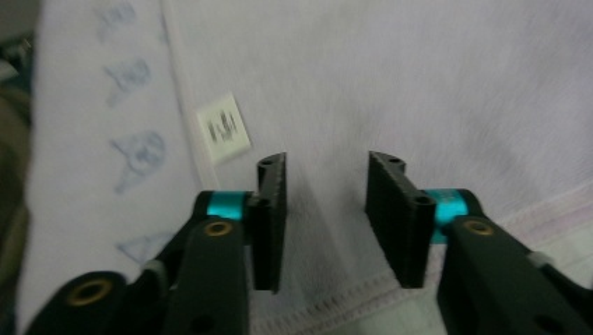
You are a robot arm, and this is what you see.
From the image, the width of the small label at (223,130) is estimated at 23 mm.
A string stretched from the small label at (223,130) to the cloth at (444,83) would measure 121 mm.
